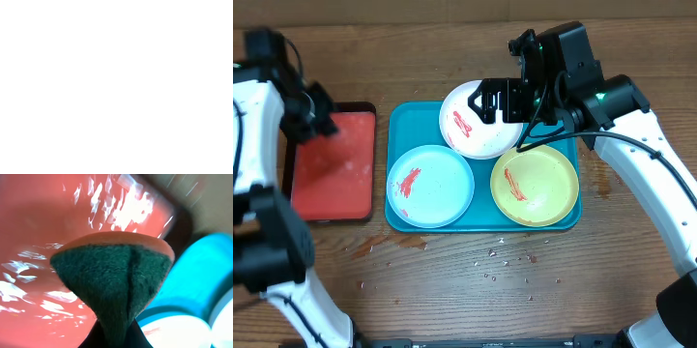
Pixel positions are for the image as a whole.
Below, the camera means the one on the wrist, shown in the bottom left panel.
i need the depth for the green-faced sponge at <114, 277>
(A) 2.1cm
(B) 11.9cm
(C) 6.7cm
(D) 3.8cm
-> (C) 6.7cm
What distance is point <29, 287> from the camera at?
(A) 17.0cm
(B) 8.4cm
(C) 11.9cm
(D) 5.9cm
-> (A) 17.0cm
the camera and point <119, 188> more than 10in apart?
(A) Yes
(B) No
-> (B) No
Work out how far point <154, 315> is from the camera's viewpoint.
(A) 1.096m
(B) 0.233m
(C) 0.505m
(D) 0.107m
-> (B) 0.233m
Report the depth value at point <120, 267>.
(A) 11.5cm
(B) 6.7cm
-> (B) 6.7cm
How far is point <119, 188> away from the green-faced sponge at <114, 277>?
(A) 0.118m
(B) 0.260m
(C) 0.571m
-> (A) 0.118m
